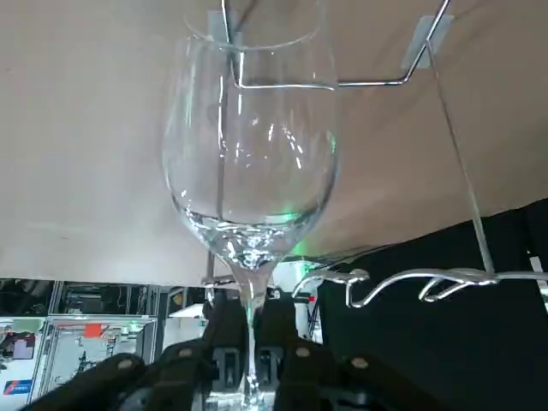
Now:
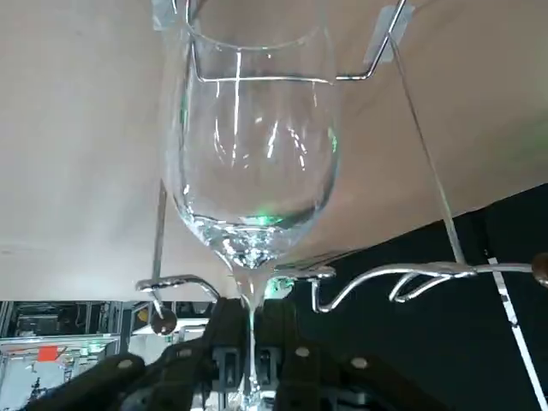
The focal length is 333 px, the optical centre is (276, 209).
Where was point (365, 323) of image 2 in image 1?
[396, 317]
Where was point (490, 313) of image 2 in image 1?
[527, 313]
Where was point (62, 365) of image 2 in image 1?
[105, 341]
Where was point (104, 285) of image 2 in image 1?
[146, 270]
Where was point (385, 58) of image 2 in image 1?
[422, 64]
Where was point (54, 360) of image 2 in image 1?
[98, 337]
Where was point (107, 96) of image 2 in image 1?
[159, 102]
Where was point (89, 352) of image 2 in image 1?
[129, 331]
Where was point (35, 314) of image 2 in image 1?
[82, 293]
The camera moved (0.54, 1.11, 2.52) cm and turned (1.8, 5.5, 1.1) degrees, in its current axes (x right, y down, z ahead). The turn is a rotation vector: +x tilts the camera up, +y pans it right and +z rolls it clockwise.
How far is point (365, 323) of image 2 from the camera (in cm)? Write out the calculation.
Same point in image 1: (396, 317)
Lens distortion: small
Corrected for the turn = (396, 317) rotated by (-1.8, -5.5, -1.1) degrees = (364, 323)
Parallax in x = 364 - 365 = -1 px, too small to triangulate
Depth ~ 124.6 cm
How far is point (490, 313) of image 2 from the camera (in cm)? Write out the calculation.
Same point in image 1: (527, 313)
Lens distortion: small
Corrected for the turn = (527, 313) rotated by (-1.8, -5.5, -1.1) degrees = (484, 313)
Parallax in x = 484 - 490 = -6 px, too small to triangulate
Depth ~ 110.2 cm
